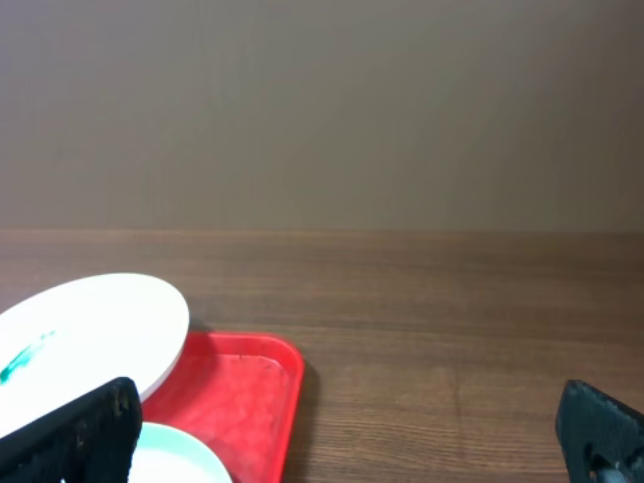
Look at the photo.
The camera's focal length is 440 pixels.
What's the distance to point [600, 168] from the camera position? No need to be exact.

It's about 55cm away.

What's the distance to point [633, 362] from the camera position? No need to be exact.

It's about 36cm away.

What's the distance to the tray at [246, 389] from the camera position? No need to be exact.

It's about 35cm away.

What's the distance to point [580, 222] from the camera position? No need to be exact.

It's about 59cm away.

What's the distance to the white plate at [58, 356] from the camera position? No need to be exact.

It's about 39cm away.

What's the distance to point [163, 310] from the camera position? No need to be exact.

It's about 41cm away.

